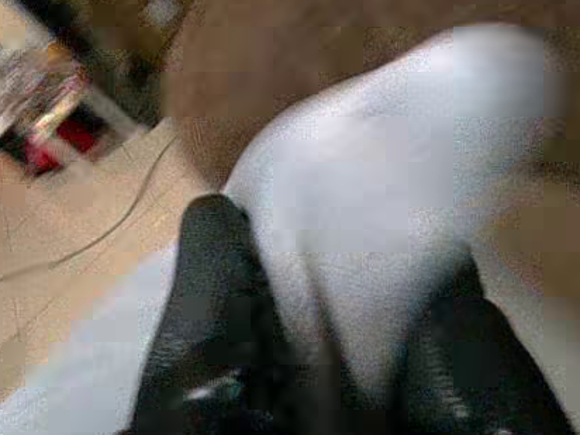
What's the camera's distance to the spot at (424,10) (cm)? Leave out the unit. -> 53.7
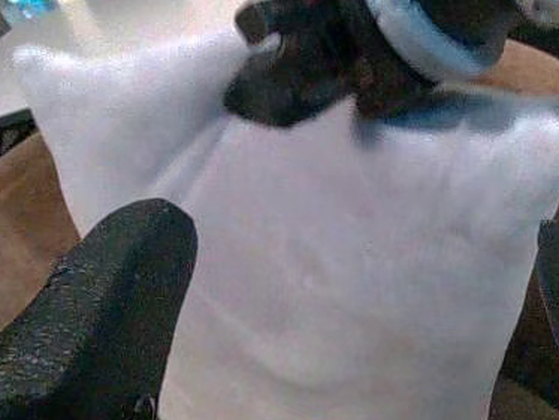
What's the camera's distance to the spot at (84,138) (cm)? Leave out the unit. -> 29.9
